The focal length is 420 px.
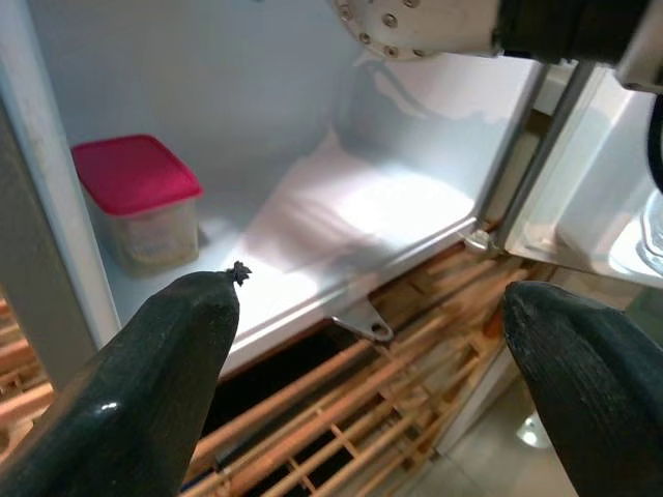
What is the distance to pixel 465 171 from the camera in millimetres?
447

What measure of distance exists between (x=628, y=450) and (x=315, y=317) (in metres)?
0.282

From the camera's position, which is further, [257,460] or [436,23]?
[257,460]

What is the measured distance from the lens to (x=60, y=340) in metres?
0.194

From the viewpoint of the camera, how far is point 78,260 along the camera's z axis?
0.569 ft

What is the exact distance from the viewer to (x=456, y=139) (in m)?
0.440

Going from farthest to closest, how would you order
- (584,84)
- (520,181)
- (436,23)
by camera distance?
(520,181) > (584,84) > (436,23)

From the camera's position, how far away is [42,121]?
13.8 cm

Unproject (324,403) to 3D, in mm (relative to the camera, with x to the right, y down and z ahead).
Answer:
(-7, 112, 305)

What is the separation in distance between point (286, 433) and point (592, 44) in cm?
27.1

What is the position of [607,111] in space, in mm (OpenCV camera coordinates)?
(223, -112, 340)

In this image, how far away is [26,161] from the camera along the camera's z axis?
0.141 m

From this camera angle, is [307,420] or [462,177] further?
[462,177]

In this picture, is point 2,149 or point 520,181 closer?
point 2,149

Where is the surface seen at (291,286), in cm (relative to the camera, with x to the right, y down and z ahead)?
(-3.4, 3.0, 33.0)

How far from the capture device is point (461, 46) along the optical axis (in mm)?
168

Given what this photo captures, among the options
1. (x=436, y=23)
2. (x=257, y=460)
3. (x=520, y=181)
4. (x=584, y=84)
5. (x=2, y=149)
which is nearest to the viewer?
(x=2, y=149)

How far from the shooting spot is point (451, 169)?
45.7 centimetres

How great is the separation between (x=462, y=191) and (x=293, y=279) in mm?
228

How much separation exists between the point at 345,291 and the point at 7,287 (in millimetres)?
232

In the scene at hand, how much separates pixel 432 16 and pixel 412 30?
0.038 feet

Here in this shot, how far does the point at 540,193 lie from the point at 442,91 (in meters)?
0.141

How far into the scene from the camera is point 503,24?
155 millimetres
